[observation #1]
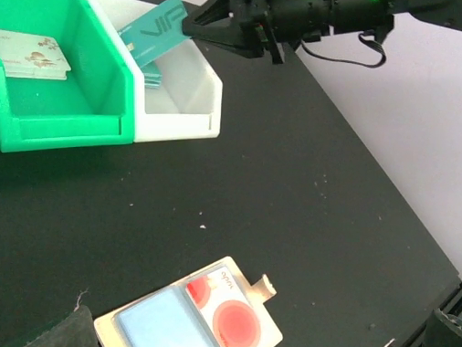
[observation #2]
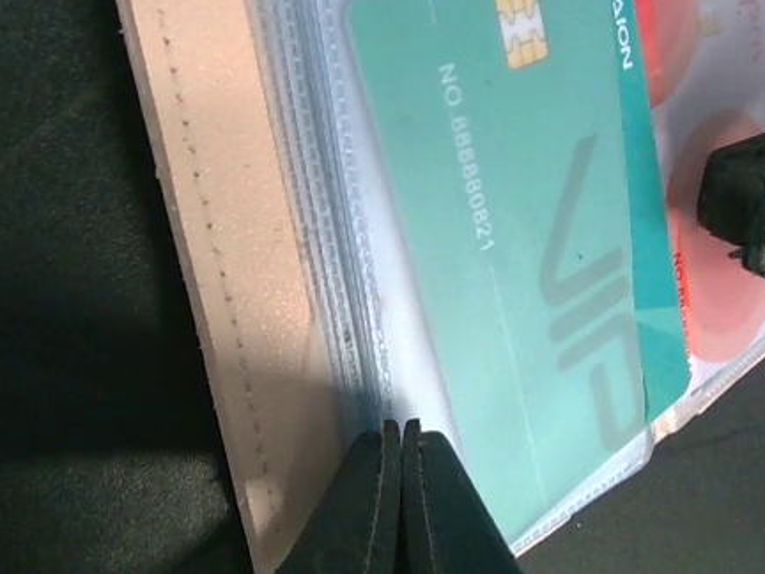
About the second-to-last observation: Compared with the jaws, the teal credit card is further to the left in the image.
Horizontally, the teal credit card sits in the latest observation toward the right.
